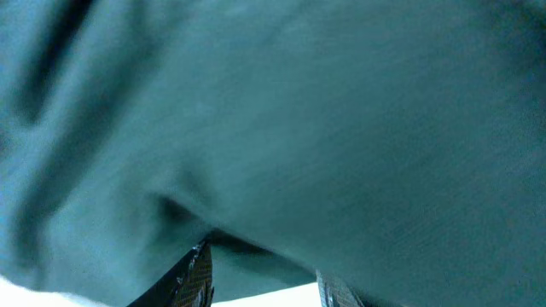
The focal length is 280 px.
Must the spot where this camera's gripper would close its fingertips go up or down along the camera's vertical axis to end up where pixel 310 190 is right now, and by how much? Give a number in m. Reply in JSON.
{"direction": "up", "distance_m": 0.019}

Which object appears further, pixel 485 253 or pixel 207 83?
pixel 207 83

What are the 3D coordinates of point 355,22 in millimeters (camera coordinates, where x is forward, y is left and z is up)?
(99, -31, 47)

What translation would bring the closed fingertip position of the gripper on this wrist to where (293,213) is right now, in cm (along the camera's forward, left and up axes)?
(2.2, -1.0, 0.9)

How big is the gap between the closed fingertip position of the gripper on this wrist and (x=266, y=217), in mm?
28

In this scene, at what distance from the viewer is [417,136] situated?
3.84 inches

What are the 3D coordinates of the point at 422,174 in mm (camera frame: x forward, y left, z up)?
(99, -55, -8)

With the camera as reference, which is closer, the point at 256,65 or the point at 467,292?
the point at 467,292

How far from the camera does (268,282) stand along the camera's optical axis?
0.439 ft

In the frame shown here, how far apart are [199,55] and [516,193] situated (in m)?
0.135

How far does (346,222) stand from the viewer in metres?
0.110

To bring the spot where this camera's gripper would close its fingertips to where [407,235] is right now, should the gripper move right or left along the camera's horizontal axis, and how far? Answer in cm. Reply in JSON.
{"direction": "right", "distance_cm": 5.1}

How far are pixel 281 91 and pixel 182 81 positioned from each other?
5.5 centimetres

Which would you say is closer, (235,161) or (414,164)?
(414,164)

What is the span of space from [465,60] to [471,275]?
7.2cm

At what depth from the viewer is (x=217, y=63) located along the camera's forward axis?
0.128 m

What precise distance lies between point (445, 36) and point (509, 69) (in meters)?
0.022

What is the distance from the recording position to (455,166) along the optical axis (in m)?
0.095

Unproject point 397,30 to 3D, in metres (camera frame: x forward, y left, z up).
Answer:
(0.094, -0.043, 0.042)

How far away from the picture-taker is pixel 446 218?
9.7cm

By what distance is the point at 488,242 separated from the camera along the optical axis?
0.091 m

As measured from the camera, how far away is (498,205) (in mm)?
90

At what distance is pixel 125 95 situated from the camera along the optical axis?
15.1cm

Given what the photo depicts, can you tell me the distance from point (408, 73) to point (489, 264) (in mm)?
69

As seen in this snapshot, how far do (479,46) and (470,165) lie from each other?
0.039 meters
